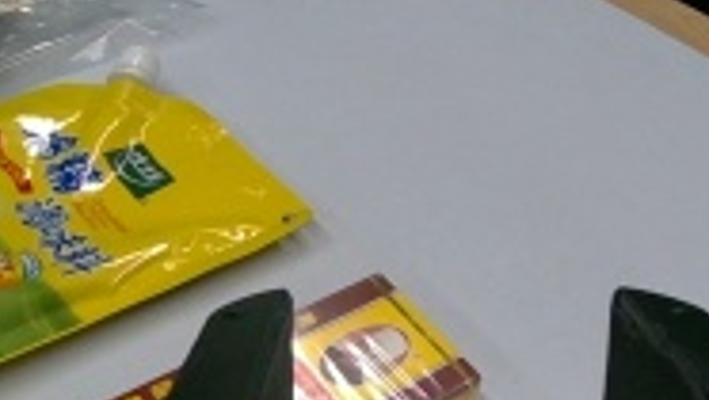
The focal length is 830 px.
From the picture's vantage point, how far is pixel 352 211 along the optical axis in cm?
36.6

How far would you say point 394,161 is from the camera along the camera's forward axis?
0.393 meters

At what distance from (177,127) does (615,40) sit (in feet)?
0.836

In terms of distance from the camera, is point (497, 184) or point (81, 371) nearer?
point (81, 371)

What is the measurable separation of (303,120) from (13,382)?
188 mm

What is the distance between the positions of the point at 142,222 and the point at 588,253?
18.7 centimetres

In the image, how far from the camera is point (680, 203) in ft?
1.231

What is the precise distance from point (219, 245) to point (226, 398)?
0.259 meters

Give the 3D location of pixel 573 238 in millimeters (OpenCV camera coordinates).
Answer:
(95, 17, 358)

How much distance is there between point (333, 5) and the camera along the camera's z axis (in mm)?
501

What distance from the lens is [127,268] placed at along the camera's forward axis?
31.7 centimetres

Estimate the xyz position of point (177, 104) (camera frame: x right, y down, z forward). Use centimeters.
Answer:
(-8.3, -4.4, 40.2)

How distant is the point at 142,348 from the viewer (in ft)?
1.000

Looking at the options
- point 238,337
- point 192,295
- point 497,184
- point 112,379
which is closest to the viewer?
point 238,337

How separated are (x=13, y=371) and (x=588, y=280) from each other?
0.225 meters

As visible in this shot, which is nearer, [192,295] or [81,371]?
[81,371]

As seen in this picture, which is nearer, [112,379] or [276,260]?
[112,379]

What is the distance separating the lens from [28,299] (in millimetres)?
299

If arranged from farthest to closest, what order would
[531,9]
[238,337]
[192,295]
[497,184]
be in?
[531,9], [497,184], [192,295], [238,337]

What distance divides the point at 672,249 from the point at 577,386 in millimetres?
93

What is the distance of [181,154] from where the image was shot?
377 mm

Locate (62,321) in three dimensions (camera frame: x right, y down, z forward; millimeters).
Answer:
(-105, 44, 298)

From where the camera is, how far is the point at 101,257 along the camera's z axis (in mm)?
321
